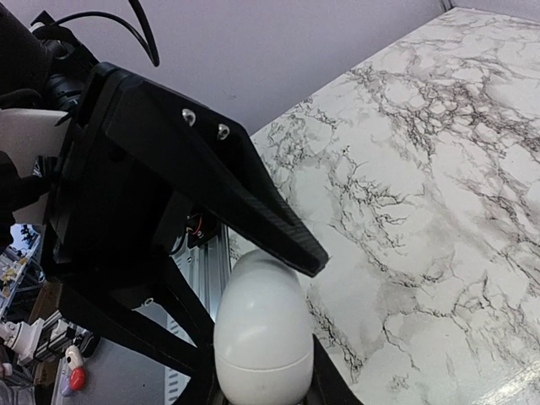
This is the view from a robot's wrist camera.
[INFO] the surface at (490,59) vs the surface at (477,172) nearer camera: the surface at (477,172)
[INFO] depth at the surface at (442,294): 8.1 inches
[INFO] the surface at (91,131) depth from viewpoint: 3.4 inches
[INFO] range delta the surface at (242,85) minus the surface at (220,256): 8.3 inches
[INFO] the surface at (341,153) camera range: 16.2 inches
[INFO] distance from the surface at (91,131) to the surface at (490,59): 20.9 inches
